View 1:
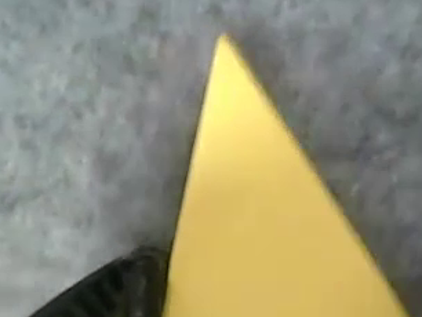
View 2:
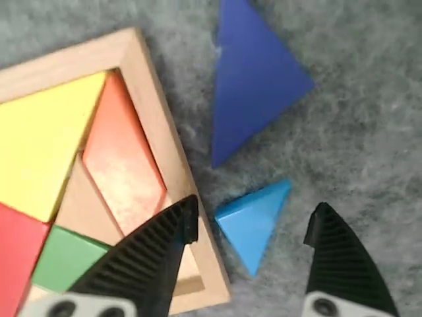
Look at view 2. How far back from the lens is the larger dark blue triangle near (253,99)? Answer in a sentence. I'd estimate 0.107 m.
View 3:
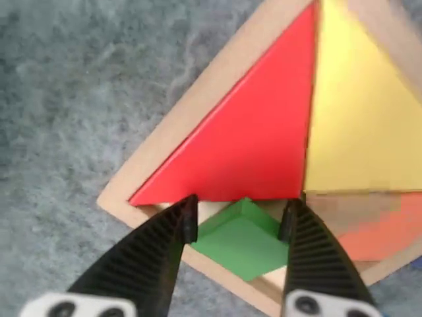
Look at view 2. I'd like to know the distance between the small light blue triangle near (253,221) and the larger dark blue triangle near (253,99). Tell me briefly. Approximately 0.051 m.
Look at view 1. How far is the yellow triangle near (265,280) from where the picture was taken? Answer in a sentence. Its depth is about 0.111 m.
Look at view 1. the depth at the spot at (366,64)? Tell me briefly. Estimated at 0.110 m.
